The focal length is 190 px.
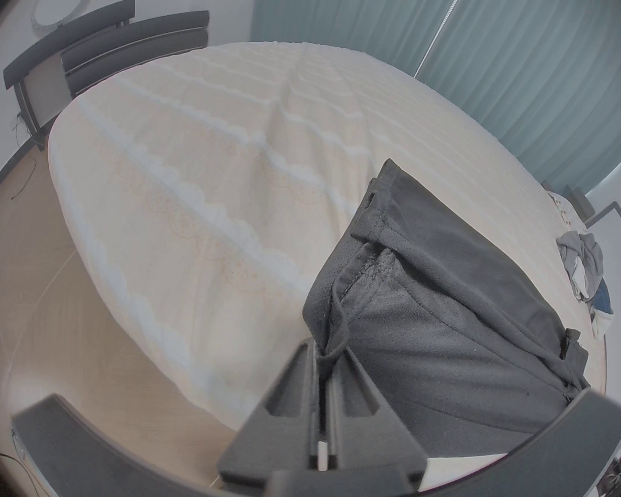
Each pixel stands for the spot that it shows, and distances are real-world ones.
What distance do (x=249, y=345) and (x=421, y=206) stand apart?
19.0 cm

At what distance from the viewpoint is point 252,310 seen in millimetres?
100

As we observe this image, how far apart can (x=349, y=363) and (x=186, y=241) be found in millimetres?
110

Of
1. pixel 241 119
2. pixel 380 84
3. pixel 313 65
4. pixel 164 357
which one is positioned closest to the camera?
pixel 164 357

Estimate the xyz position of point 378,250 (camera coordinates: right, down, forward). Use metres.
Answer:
(0.050, 0.002, 0.138)

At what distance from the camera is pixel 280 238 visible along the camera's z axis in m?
0.121

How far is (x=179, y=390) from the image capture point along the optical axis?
7.7 cm

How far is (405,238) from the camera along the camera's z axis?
5.85 inches

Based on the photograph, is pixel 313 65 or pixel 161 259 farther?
pixel 313 65

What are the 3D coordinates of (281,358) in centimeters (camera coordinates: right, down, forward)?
(-1.5, 5.7, 9.2)

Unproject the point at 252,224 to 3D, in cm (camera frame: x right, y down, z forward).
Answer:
(-3.8, -1.5, 12.1)

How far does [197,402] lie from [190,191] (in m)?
0.131

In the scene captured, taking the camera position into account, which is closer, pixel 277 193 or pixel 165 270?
pixel 165 270

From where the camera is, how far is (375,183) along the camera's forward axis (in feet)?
0.556

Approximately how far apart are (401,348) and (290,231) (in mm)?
104

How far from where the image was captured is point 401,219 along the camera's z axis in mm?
158

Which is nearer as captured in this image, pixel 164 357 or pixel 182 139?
pixel 164 357

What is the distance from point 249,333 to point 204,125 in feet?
0.622

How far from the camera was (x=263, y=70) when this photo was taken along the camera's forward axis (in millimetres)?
256

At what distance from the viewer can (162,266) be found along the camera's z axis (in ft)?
0.321

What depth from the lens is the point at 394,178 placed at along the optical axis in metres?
0.178

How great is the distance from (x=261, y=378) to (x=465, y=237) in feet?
0.734

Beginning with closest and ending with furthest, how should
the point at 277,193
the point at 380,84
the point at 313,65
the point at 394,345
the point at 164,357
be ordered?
the point at 164,357 < the point at 394,345 < the point at 277,193 < the point at 313,65 < the point at 380,84
